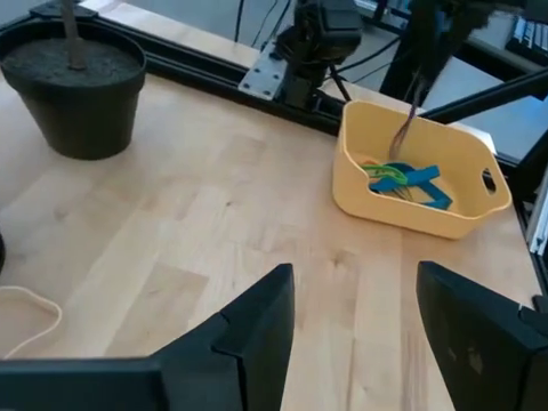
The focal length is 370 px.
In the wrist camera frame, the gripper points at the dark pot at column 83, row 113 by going up.
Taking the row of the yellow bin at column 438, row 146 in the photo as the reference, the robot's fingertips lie below it.
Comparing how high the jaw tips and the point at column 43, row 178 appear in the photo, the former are lower.
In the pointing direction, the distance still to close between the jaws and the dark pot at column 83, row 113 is 10 inches.
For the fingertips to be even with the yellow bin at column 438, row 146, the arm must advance 16 inches.
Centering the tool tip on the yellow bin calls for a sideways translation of 6 inches right.
